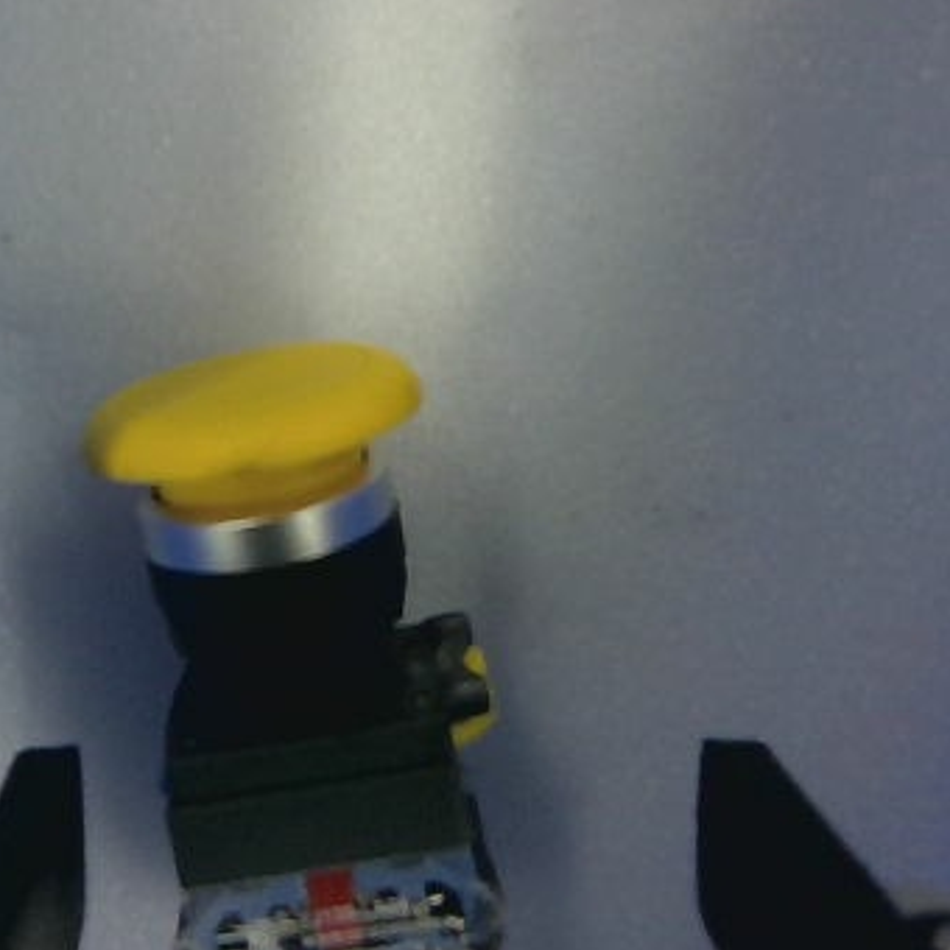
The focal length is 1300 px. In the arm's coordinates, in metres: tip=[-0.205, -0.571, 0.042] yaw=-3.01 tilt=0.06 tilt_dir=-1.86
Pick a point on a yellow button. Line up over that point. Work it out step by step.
Yellow button: at (264, 431)
Going straight down, the gripper lands at: (386, 800)
Error right in the picture ≈ -0.014 m
Error up in the picture ≈ 0.048 m
Picture right, in the arm's axes = (cos(yaw), sin(yaw)) = (cos(-3.01), sin(-3.01)) = (-0.991, -0.131)
Picture up, in the arm's axes = (-sin(yaw), cos(yaw)) = (0.131, -0.991)
Move = error right * picture right + error up * picture up = -0.014 * (-0.991, -0.131) + 0.048 * (0.131, -0.991) = (0.020, -0.046) m
Target = tip + move = (-0.205, -0.571) + (0.020, -0.046) = (-0.185, -0.617) m
Length of the move = sqrt(0.020^2 + (-0.046)^2) = 0.050 m
Lined up before the move (within 0.02 m)? 0.050 >= 0.02, so no
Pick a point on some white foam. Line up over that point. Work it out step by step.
White foam: at (630, 46)
Going straight down, the gripper lands at: (386, 800)
Error right in the picture ≈ 0.034 m
Error up in the picture ≈ 0.092 m
Picture right, in the arm's axes = (cos(yaw), sin(yaw)) = (cos(-3.01), sin(-3.01)) = (-0.991, -0.131)
Picture up, in the arm's axes = (-sin(yaw), cos(yaw)) = (0.131, -0.991)
Move = error right * picture right + error up * picture up = 0.034 * (-0.991, -0.131) + 0.092 * (0.131, -0.991) = (-0.022, -0.096) m
Target = tip + move = (-0.205, -0.571) + (-0.022, -0.096) = (-0.227, -0.667) m
Length of the move = sqrt((-0.022)^2 + (-0.096)^2) = 0.098 m
Lined up before the move (within 0.02 m)? 0.098 >= 0.02, so no
